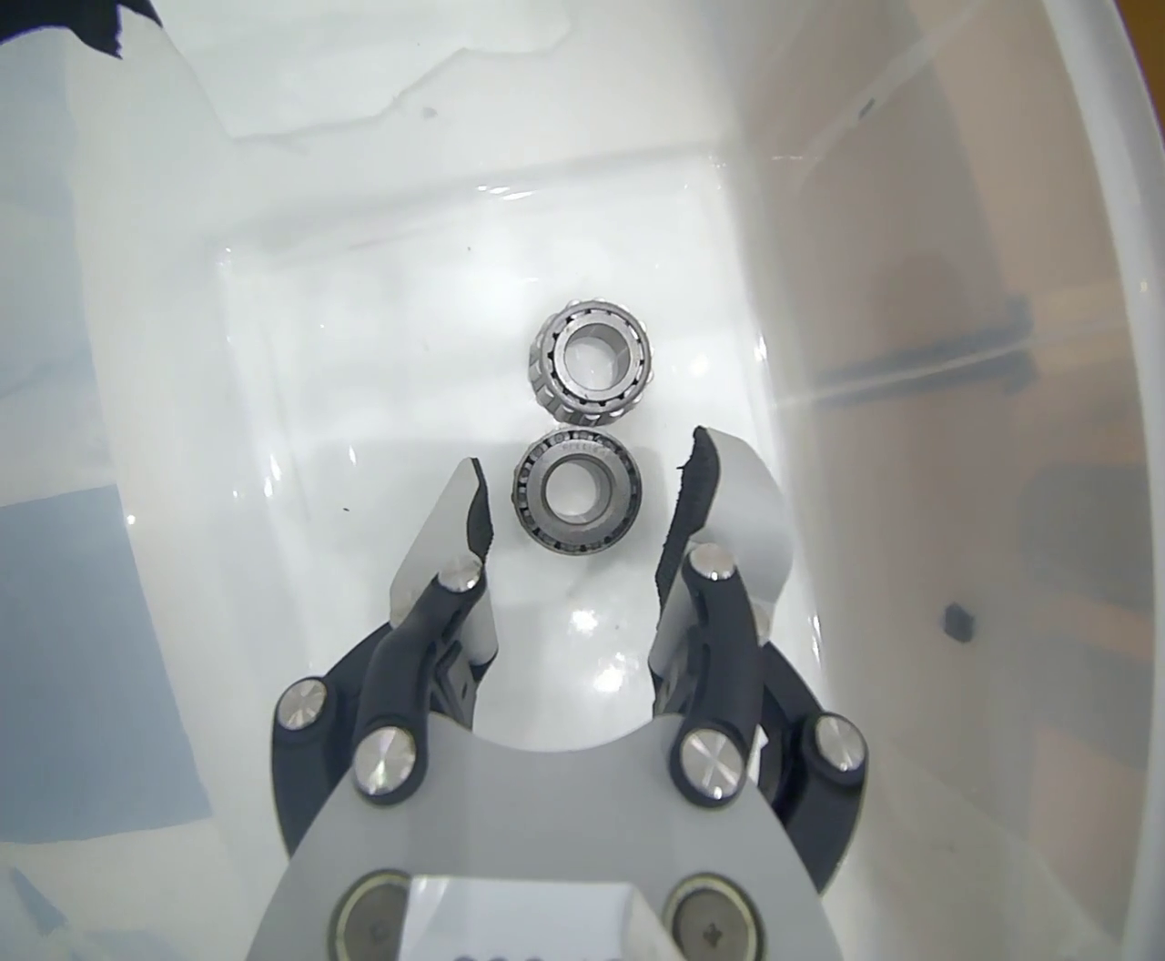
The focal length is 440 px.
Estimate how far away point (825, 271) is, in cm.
11.6
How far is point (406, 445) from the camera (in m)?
0.137
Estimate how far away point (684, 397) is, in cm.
14.5
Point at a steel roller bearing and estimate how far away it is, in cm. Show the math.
Position in the image: (601, 515)
Edges: (512, 491), (642, 491)
Apparent size = 642 - 512 = 130 px
Physical size ≈ 3.7 cm
Distance from the camera = focal length * physical size / apparent size = 440 * 3.7 / 130 = 12.5 cm
